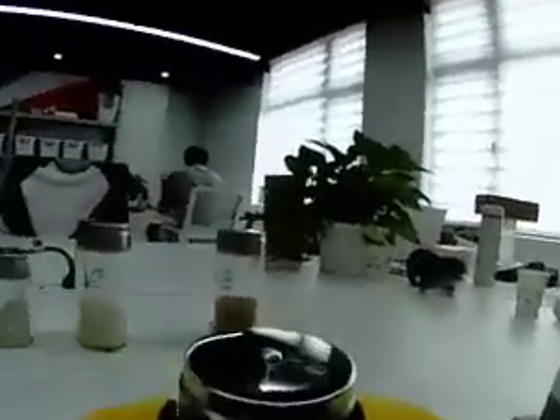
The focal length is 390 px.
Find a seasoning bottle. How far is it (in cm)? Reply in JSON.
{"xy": [102, 242], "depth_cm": 32.8}
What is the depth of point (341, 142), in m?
3.325
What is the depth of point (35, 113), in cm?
415.2
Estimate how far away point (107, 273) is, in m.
0.334
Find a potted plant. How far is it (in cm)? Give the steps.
Pixel: (360, 190)
Edge pixels: (350, 147), (377, 269)
Size in pixels = √((377 − 350)² + (269 − 147)²) = 125 px
Physical size ≈ 31.5 cm
Depth = focal length × physical size ÷ size in pixels = 390 × 31.5 ÷ 125 = 98.3 cm
